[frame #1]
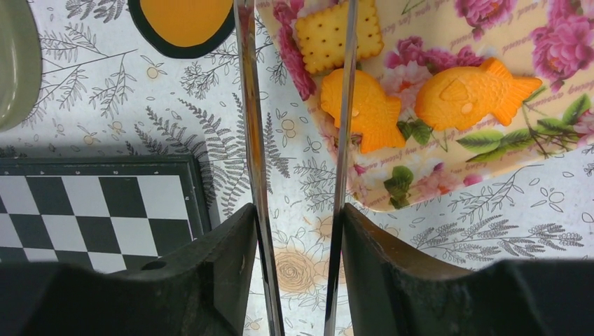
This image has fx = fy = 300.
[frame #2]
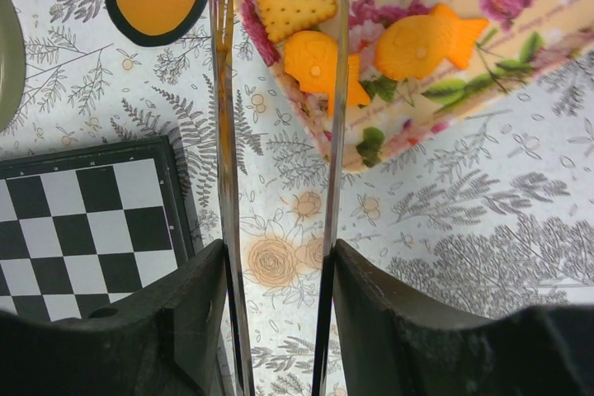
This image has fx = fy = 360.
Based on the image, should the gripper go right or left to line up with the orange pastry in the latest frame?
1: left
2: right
2

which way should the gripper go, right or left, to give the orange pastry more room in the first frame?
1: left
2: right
1

